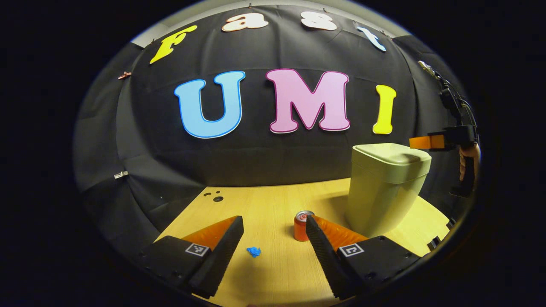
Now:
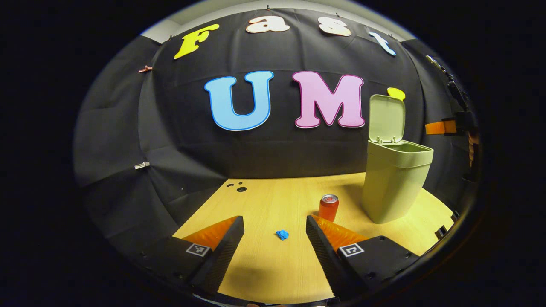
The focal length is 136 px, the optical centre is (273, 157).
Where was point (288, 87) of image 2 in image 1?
[261, 87]
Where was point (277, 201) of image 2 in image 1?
[252, 213]
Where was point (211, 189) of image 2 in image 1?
[190, 198]
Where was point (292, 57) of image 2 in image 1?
[268, 54]
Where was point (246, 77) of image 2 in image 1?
[216, 79]
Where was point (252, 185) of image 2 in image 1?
[229, 194]
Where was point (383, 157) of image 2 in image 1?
[371, 167]
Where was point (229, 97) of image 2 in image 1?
[198, 101]
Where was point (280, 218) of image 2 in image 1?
[255, 233]
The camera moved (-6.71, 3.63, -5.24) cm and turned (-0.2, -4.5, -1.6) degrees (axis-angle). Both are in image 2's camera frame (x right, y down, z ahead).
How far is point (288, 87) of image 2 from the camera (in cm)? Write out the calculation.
In image 1: (261, 87)
Lens distortion: too large to triangulate
Depth ≈ 54.2 cm
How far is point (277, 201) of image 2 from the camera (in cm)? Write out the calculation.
In image 1: (252, 213)
Lens distortion: too large to triangulate
Depth ≈ 56.2 cm
